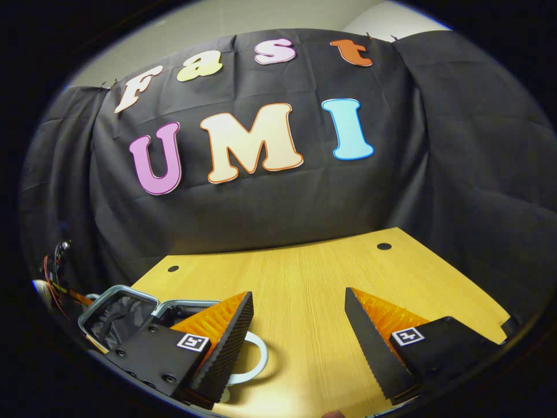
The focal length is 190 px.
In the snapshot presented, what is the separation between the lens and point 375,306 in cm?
9.7

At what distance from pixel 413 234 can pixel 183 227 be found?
108.9cm

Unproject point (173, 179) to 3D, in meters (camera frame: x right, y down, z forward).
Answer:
(-0.400, -0.129, 0.612)

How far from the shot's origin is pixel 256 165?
64.9cm

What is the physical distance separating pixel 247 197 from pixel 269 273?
0.31 metres

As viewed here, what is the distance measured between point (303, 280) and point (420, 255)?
0.40m

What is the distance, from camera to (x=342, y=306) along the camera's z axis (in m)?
0.36

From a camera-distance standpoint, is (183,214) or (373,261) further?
(183,214)

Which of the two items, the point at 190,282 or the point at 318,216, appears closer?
the point at 190,282

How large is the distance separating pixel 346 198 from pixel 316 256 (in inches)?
11.20

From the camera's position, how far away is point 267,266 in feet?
1.95

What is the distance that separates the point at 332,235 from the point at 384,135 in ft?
1.78

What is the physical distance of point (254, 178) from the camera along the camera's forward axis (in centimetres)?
65.9

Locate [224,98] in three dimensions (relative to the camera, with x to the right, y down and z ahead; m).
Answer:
(-0.224, -0.496, 0.593)

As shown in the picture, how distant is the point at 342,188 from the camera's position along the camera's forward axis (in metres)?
0.69

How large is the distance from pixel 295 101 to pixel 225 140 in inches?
12.43

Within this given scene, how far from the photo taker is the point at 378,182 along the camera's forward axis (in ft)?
2.26

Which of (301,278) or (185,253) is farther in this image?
(185,253)

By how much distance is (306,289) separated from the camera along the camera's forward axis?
0.45 m

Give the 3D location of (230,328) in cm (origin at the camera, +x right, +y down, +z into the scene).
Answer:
(-3.0, 7.8, 8.5)

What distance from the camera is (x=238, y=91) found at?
1.945ft
